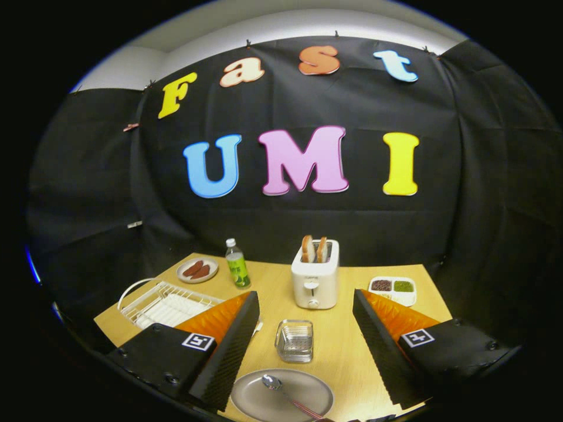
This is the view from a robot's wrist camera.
(1) Depth reading at the small plate carrying sausages, in mm?
Solution: Around 736mm.
(2) Please report the distance between the lens and the white toaster. Give it in mm.
Solution: Around 445mm.
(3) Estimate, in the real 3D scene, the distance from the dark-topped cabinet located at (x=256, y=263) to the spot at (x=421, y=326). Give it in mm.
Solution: This image doesn't seem to have a dark-topped cabinet in it.
